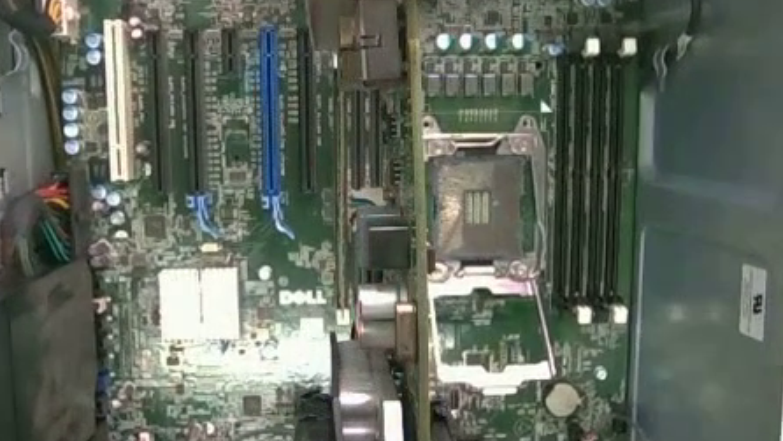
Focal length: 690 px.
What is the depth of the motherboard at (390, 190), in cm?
38.9
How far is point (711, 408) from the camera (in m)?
0.312
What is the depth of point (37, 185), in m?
0.354
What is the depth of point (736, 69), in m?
0.292
